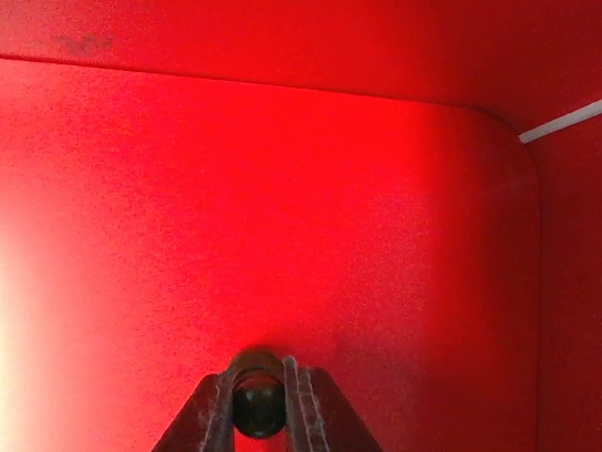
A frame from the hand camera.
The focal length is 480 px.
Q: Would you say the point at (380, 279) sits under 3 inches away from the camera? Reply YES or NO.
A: NO
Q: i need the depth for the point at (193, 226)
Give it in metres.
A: Close to 0.115 metres.
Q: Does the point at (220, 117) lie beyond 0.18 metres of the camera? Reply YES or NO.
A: NO
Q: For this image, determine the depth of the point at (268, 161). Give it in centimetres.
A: The depth is 11.9 centimetres.
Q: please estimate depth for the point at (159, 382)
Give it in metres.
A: It's about 0.110 metres away.
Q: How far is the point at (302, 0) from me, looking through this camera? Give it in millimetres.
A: Roughly 85 millimetres.
